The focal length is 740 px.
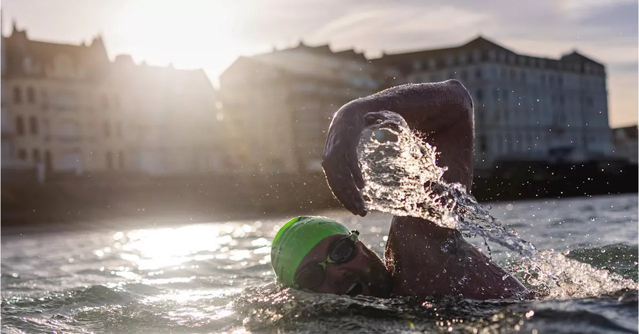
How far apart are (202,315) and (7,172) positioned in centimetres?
4524

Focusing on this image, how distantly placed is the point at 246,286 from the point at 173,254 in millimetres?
6204

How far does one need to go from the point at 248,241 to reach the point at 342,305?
13450mm

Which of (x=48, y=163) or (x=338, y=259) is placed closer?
(x=338, y=259)

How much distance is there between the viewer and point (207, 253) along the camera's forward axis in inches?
548

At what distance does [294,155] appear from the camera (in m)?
66.4

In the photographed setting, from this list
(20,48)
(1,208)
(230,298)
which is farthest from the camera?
(20,48)

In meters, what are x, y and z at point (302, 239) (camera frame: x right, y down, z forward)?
(-0.11, 0.47, 4.80)

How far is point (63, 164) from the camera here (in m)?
56.5

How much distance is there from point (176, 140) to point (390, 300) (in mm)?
60131

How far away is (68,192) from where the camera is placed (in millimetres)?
43531

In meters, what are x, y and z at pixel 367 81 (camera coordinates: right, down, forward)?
(5.15, -9.13, 79.19)

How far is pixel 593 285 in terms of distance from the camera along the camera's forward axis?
16.4 ft

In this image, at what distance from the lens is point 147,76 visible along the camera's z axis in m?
61.9

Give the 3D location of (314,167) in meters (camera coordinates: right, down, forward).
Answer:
(-0.42, 0.00, 65.88)

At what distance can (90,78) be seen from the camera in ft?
193

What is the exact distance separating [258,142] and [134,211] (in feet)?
86.5

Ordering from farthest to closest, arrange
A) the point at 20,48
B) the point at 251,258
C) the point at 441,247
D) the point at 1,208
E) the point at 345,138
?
the point at 20,48 → the point at 1,208 → the point at 251,258 → the point at 441,247 → the point at 345,138

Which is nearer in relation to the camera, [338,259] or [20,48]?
[338,259]

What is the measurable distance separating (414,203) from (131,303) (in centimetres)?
350

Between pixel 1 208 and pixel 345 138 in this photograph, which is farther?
pixel 1 208

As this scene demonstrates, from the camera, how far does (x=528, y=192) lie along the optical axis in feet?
175

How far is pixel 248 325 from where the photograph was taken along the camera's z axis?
4.41 meters
